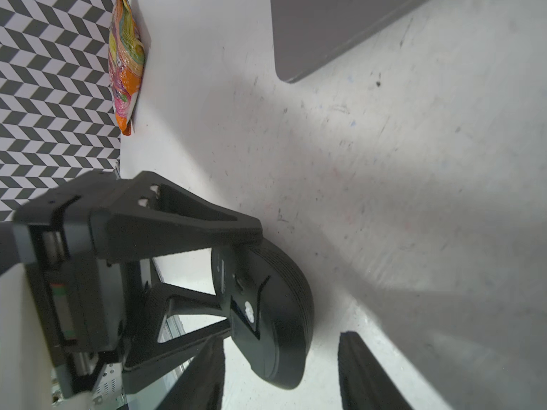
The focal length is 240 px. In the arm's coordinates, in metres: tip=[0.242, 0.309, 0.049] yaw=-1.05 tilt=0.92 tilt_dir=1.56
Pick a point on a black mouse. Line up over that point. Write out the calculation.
Black mouse: at (277, 308)
Going straight down, the gripper lands at: (295, 323)
Error right in the image ~ -0.009 m
Error up in the image ~ 0.005 m
Image right, in the arm's axes = (cos(yaw), sin(yaw)) = (cos(-1.05), sin(-1.05)) = (0.498, -0.867)
Image up, in the arm's axes = (-sin(yaw), cos(yaw)) = (0.867, 0.498)
Move = error right * image right + error up * image up = -0.009 * (0.498, -0.867) + 0.005 * (0.867, 0.498) = (0.000, 0.010) m
Target = tip + move = (0.242, 0.309) + (0.000, 0.010) = (0.242, 0.319) m
Distance to move = sqrt(0.000**2 + 0.010**2) = 0.010 m
Already lined up (within 0.02 m)? 0.010 < 0.02, so yes
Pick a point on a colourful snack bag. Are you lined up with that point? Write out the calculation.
Colourful snack bag: at (125, 64)
Going straight down, the gripper lands at: (295, 323)
Error right in the image ~ -0.290 m
Error up in the image ~ 0.209 m
Image right, in the arm's axes = (cos(yaw), sin(yaw)) = (cos(-1.05), sin(-1.05)) = (0.498, -0.867)
Image up, in the arm's axes = (-sin(yaw), cos(yaw)) = (0.867, 0.498)
Move = error right * image right + error up * image up = -0.290 * (0.498, -0.867) + 0.209 * (0.867, 0.498) = (0.037, 0.356) m
Target = tip + move = (0.242, 0.309) + (0.037, 0.356) = (0.279, 0.665) m
Distance to move = sqrt(0.037**2 + 0.356**2) = 0.358 m
Lined up (within 0.02 m)? 0.358 >= 0.02, so no
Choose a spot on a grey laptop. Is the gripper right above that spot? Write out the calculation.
Grey laptop: at (329, 27)
Going straight down, the gripper lands at: (295, 323)
Error right in the image ~ 0.007 m
Error up in the image ~ 0.121 m
Image right, in the arm's axes = (cos(yaw), sin(yaw)) = (cos(-1.05), sin(-1.05)) = (0.498, -0.867)
Image up, in the arm's axes = (-sin(yaw), cos(yaw)) = (0.867, 0.498)
Move = error right * image right + error up * image up = 0.007 * (0.498, -0.867) + 0.121 * (0.867, 0.498) = (0.108, 0.054) m
Target = tip + move = (0.242, 0.309) + (0.108, 0.054) = (0.350, 0.363) m
Distance to move = sqrt(0.108**2 + 0.054**2) = 0.121 m
Lined up (within 0.02 m)? 0.121 >= 0.02, so no
